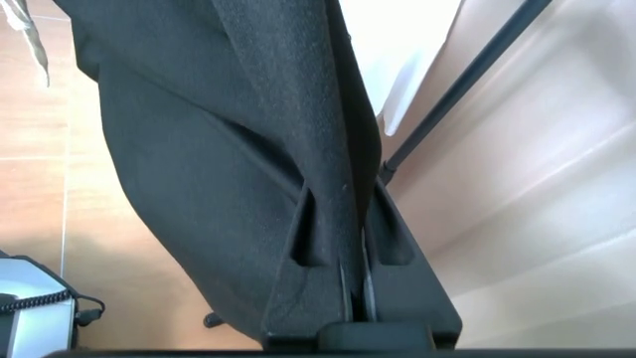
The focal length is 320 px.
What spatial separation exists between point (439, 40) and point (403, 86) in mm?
107

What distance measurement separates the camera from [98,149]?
1.20m

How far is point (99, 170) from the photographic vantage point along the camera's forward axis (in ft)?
3.79

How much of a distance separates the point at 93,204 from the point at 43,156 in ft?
0.84

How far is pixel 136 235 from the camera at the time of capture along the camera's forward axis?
108.5 centimetres

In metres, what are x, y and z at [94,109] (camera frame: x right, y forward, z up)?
(-0.884, 1.274, 0.279)

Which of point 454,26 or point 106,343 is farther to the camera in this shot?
point 106,343

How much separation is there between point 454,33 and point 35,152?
1354mm

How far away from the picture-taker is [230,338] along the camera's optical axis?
1.03m

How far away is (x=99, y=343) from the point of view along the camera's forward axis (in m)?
0.89

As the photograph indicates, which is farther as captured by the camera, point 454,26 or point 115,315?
point 115,315

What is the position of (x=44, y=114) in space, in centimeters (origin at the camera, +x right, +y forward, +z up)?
(-102.1, 119.2, 24.3)

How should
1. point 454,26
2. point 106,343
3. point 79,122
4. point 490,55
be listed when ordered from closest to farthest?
point 490,55, point 454,26, point 106,343, point 79,122

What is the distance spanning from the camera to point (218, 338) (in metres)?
1.04

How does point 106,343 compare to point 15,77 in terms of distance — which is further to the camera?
point 15,77

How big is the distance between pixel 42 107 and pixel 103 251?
64.8cm

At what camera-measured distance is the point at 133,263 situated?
1.04m

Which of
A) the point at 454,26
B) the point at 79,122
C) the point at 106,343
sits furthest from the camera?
the point at 79,122

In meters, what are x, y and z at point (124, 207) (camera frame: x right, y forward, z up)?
(-0.667, 1.116, -0.099)

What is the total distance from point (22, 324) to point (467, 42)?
106.4 cm

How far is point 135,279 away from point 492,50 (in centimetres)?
111.5

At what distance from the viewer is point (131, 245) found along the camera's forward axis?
1062 mm

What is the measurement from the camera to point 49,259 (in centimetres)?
95.0
